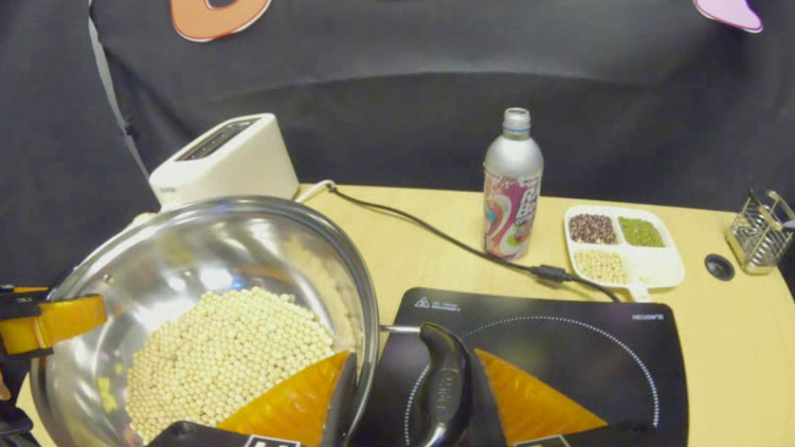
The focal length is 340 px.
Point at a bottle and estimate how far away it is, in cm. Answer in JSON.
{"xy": [512, 198], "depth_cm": 35.0}
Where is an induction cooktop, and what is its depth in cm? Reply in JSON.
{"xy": [572, 354], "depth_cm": 23.5}
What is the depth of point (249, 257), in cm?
24.0
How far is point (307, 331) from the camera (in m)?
0.21
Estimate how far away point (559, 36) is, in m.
0.43
